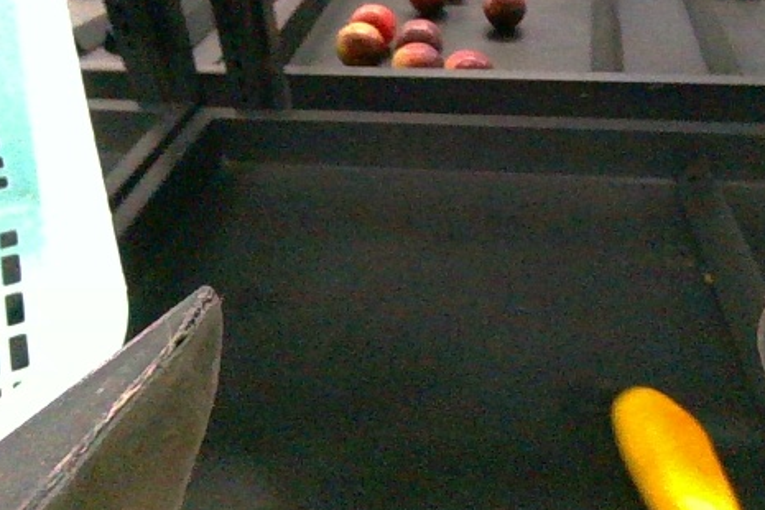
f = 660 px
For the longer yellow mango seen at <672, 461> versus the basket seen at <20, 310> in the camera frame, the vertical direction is down.
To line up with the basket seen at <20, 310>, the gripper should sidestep left.
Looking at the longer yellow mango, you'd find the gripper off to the left in this shot.
